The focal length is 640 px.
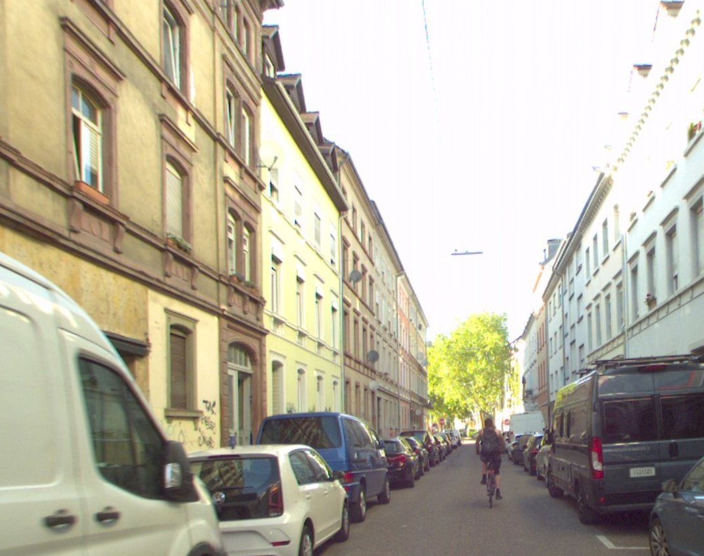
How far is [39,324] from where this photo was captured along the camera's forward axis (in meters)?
3.20

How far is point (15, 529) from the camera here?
2650 millimetres

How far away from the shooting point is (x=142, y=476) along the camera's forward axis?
13.1 ft

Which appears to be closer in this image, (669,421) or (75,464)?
(75,464)

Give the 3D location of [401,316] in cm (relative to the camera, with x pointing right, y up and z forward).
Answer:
(459, -322, 5481)

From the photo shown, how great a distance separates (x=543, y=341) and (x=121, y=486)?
5164 cm

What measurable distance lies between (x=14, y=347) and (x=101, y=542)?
1002 mm

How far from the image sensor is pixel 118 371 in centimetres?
385

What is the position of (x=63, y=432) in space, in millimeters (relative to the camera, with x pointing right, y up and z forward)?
(-1292, -721, 3155)

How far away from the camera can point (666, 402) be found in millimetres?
8615

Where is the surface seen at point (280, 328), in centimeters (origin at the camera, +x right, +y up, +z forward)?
(-209, -169, 2148)

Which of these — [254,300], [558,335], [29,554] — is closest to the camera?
[29,554]

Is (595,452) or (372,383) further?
(372,383)

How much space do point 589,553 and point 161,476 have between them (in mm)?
5399

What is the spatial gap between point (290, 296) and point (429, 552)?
51.5ft

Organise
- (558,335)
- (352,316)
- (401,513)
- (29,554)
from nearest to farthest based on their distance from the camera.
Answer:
(29,554), (401,513), (352,316), (558,335)

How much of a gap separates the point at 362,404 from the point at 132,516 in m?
31.5

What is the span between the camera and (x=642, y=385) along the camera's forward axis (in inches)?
345

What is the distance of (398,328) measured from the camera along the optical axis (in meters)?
51.3

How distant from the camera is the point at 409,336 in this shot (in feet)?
197

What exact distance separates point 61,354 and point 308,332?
20.8 m

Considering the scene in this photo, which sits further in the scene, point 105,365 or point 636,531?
point 636,531

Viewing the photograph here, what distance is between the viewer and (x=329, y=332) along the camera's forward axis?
28.0 metres
